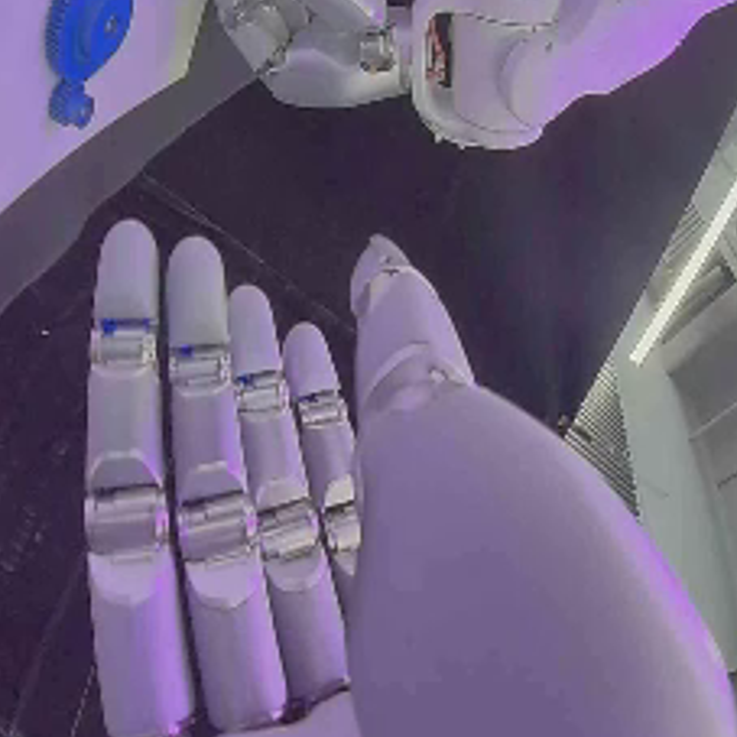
How far does point (631, 189) lie from the point of view of this shot? Tell me briefly. Answer: Point (631, 189) lies at roughly 43.4 inches from the camera.
Is point (170, 193) located more distant from the camera compared to point (582, 277)? Answer: No
Which of point (115, 86) and point (488, 271) is at the greater distance from the camera? Answer in a sentence. Answer: As for point (115, 86) and point (488, 271), the farther away is point (488, 271).
how much behind point (86, 76) is point (543, 358)
Answer in a sentence. Answer: Along the optical axis, point (543, 358) lies beyond point (86, 76) by 43.4 inches.
